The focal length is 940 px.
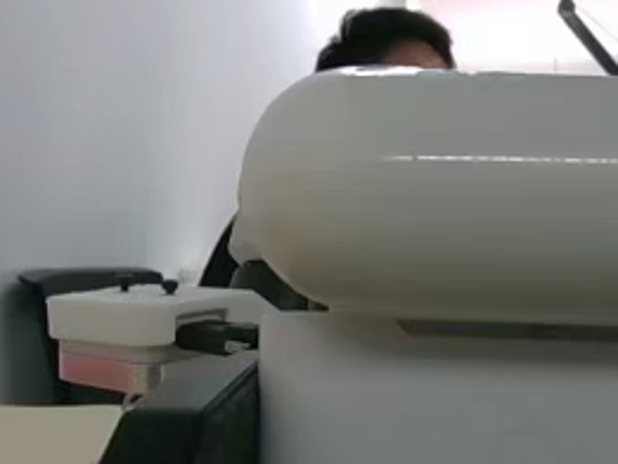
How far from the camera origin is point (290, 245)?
0.079 metres

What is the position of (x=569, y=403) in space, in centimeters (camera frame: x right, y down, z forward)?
(2.3, 1.5, 8.1)

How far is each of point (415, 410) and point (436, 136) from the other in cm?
2.5

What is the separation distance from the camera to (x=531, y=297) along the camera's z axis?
7.6 centimetres

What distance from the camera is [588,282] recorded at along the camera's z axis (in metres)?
0.075

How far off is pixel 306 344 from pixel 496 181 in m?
0.024

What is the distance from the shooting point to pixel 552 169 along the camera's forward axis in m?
0.074

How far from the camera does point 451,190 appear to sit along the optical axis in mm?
75

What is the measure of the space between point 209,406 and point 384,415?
0.62 inches

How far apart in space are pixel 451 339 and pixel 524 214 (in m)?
0.016

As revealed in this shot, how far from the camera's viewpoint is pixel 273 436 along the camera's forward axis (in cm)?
8.8

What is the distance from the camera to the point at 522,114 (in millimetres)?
77

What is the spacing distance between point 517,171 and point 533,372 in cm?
1.9

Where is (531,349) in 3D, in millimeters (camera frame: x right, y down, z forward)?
(20, 11, 82)

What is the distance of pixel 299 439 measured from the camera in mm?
86

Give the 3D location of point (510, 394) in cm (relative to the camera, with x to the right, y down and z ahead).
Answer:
(1.8, 1.5, 8.2)

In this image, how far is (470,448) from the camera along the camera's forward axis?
0.269 ft
